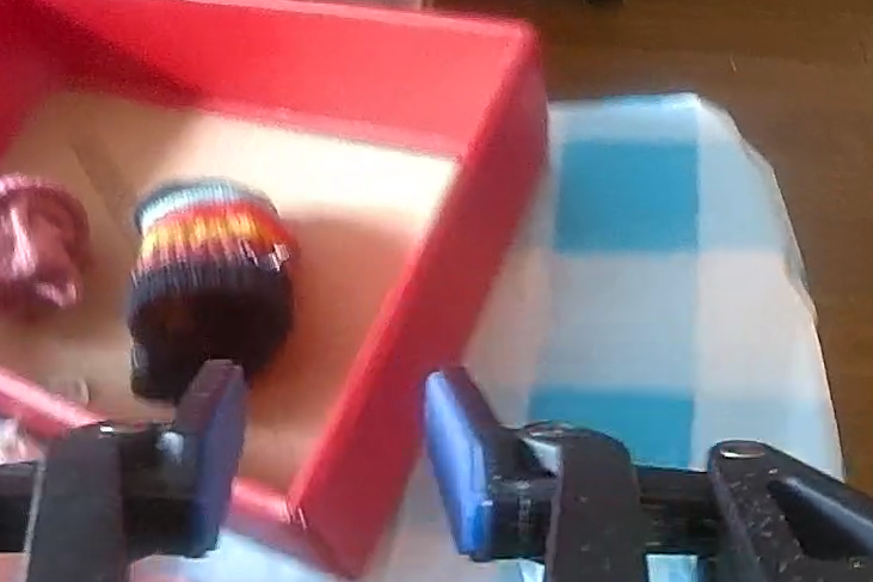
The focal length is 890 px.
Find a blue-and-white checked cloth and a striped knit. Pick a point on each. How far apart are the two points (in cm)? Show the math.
Blue-and-white checked cloth: pixel (661, 305), depth ≈ 29.0 cm
Striped knit: pixel (211, 275), depth ≈ 28.9 cm
Offset in the image plane ≈ 15.3 cm
Depth offset = 29.0 - 28.9 = 0.1 cm
Total distance = √(offset in the image plane² + depth offset²) = √(15.3² + 0.1²) = 15.3 cm
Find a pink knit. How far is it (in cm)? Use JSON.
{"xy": [20, 246], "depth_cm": 32.8}
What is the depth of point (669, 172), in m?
0.327
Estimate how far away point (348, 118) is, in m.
0.381
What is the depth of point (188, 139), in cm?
40.8
